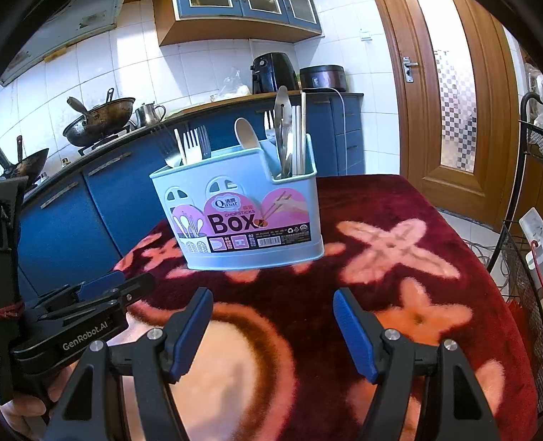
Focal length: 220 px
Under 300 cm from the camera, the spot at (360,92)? yes
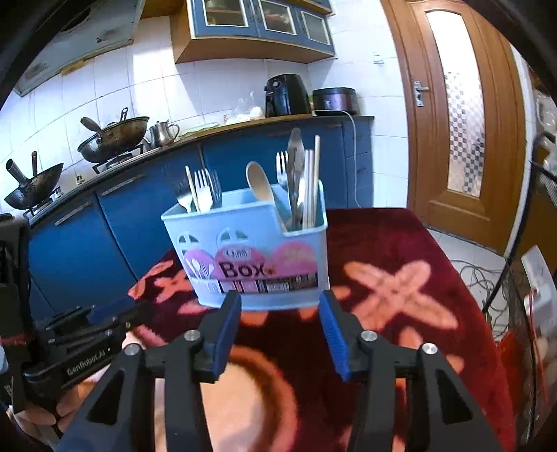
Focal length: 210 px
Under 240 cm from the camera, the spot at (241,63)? yes
